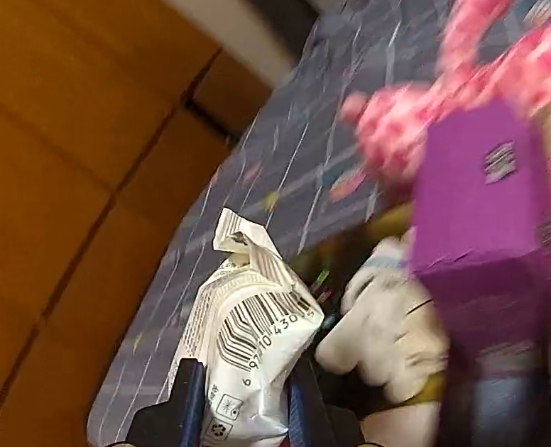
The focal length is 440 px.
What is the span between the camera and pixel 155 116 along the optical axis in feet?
4.066

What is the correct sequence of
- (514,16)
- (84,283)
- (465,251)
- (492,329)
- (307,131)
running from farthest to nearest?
1. (84,283)
2. (307,131)
3. (514,16)
4. (492,329)
5. (465,251)

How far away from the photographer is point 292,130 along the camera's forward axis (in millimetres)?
820

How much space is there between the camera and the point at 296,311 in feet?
0.351

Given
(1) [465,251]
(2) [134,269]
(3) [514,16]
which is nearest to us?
(1) [465,251]

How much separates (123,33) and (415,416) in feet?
4.513

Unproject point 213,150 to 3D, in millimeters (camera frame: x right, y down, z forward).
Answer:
(-191, -230, 1344)

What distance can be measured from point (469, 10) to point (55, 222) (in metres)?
0.969

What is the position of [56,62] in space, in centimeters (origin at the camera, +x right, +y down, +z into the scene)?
(-61.2, -47.4, 107.5)

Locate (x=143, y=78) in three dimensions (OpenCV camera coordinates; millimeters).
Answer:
(-400, -454, 1255)

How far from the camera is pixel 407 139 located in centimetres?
32.4

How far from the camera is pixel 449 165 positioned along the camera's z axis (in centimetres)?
20.1

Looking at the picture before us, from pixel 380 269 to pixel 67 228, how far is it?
0.871 m

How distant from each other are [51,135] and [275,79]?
0.888 m

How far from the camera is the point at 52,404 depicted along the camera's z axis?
31.73 inches

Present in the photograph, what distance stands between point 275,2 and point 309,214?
86.9 cm

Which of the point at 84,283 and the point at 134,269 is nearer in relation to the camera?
the point at 84,283

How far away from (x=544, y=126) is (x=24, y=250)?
3.282 feet

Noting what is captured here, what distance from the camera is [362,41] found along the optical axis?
2.587 ft

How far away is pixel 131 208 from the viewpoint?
3.612 ft

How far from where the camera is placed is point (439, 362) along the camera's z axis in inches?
9.96

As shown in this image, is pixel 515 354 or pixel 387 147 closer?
pixel 515 354

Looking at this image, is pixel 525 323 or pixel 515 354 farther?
pixel 515 354
